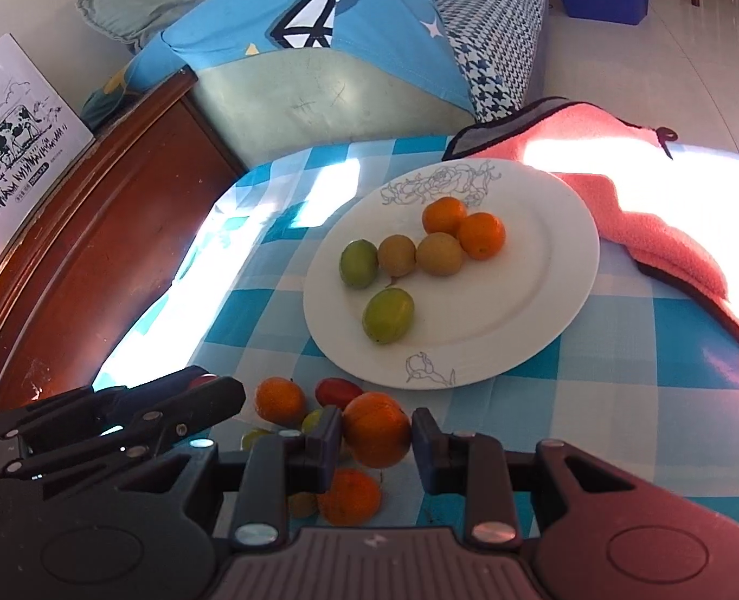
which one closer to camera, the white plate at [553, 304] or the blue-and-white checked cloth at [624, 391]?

the blue-and-white checked cloth

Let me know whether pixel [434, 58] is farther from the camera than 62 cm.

nope

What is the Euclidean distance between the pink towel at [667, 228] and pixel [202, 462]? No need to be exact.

about 24 cm

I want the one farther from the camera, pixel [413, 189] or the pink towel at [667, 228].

pixel [413, 189]

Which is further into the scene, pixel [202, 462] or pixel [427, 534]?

pixel [202, 462]

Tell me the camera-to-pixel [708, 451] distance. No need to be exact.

about 13 cm

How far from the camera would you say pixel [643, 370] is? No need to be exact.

about 17 cm

